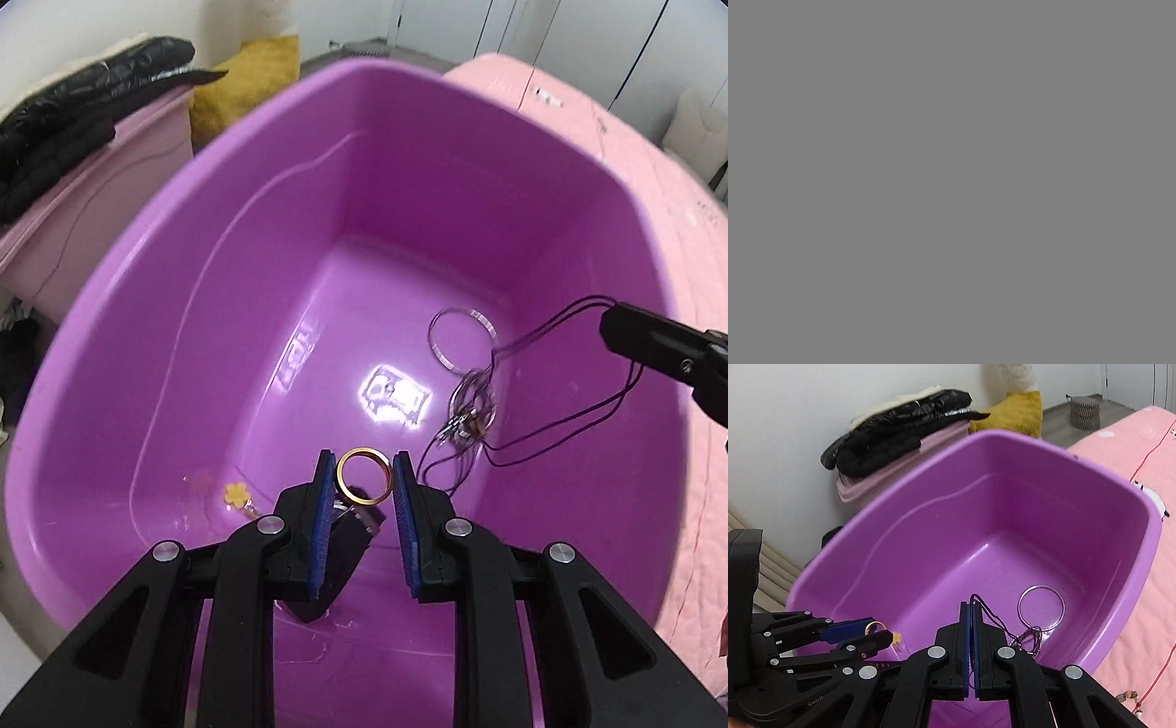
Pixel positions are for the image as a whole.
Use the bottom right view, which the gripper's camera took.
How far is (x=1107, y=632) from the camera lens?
0.311 ft

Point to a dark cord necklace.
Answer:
(990, 619)

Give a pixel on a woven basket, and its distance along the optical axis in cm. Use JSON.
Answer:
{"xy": [1085, 411], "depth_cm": 119.9}

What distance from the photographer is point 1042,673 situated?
2.57 inches

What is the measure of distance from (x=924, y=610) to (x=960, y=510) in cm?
17.0

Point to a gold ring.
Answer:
(873, 627)

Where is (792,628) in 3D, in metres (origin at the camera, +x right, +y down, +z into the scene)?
(-0.133, 0.064, 0.129)

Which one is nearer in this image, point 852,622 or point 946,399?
point 852,622

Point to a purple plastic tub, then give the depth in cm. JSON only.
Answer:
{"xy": [1142, 545], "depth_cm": 11.4}

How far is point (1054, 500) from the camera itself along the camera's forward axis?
244 millimetres

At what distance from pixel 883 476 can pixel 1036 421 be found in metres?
1.056

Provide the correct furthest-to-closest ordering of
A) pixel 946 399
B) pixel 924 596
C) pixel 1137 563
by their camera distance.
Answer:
pixel 946 399 > pixel 924 596 > pixel 1137 563

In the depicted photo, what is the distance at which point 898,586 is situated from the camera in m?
0.306

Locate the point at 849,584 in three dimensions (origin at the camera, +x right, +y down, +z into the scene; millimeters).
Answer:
(-132, 46, 248)

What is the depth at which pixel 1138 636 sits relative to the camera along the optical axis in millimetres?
201

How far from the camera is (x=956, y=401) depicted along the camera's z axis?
0.855 meters

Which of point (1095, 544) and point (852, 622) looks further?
point (1095, 544)

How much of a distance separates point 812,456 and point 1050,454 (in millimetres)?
1287

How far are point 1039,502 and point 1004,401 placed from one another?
1304 millimetres

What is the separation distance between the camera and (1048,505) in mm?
260

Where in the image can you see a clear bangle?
(1041, 608)

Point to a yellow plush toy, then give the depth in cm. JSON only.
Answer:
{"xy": [1016, 409], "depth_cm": 111.6}

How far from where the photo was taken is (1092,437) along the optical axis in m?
0.499
